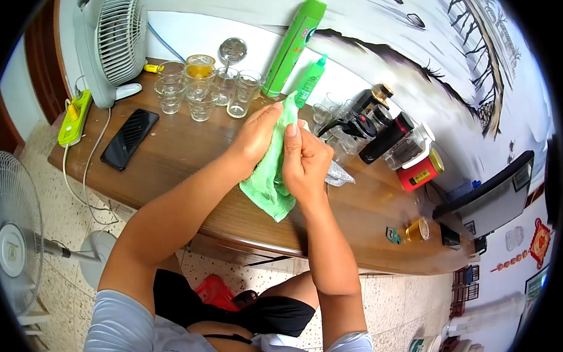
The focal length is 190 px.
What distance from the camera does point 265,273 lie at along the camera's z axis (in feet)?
3.470

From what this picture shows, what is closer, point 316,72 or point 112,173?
point 112,173

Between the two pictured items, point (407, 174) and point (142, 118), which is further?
point (407, 174)

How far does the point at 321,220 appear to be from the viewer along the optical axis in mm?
306

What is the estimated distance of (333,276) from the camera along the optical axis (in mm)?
303

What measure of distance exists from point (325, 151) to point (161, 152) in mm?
309

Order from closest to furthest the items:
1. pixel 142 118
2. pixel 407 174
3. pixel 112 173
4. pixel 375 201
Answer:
pixel 112 173, pixel 142 118, pixel 375 201, pixel 407 174

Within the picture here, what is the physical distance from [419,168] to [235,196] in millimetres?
634

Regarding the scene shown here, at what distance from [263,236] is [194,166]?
0.192 meters

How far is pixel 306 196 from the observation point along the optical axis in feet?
0.962

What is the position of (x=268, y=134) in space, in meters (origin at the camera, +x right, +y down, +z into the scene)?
(-0.018, -0.062, 0.279)

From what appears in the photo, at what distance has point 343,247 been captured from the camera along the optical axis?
31.6cm

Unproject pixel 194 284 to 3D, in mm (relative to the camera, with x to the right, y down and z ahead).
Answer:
(-469, 592, 831)

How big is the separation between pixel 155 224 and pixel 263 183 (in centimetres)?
18.2

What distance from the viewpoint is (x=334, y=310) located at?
28.6cm

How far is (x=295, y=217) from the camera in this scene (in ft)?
1.287

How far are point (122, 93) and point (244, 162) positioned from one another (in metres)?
0.404

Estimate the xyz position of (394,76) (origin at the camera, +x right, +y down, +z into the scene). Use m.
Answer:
(0.369, -0.325, 0.473)

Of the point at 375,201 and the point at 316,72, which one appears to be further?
the point at 375,201

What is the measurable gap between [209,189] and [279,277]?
103.4 cm

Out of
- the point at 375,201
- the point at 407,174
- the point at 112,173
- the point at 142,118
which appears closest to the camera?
the point at 112,173

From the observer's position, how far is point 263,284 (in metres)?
1.020

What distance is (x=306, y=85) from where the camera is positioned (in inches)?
20.35
